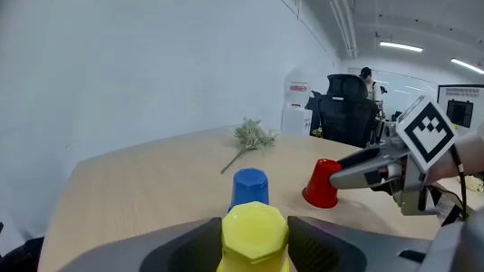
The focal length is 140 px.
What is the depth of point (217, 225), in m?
0.083
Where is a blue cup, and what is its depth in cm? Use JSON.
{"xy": [249, 188], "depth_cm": 17.3}
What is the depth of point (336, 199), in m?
0.243
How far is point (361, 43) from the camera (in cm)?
335.6
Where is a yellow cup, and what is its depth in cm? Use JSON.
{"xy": [253, 253], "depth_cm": 7.3}
